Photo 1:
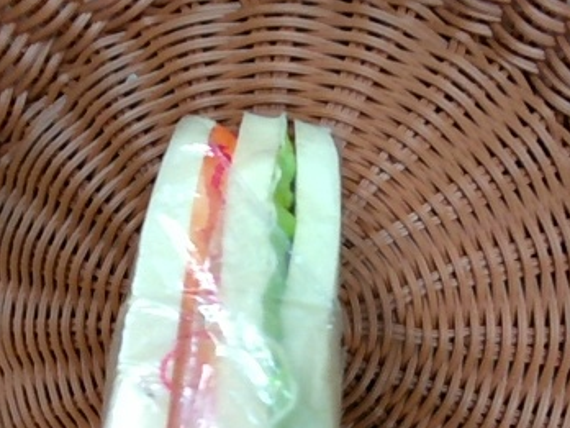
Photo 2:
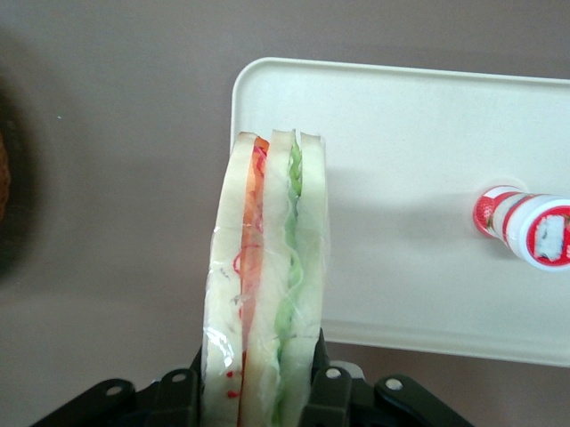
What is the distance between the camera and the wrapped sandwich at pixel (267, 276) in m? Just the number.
0.120
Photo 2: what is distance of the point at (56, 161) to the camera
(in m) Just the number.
0.331
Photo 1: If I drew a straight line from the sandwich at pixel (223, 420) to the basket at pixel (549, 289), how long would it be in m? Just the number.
0.121
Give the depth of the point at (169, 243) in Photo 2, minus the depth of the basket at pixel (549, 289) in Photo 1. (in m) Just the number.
0.143
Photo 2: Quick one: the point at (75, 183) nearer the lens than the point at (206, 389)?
nope
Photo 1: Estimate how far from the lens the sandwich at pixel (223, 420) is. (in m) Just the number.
0.126
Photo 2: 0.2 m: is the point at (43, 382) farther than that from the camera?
yep
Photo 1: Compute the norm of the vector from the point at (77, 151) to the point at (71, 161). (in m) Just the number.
0.004
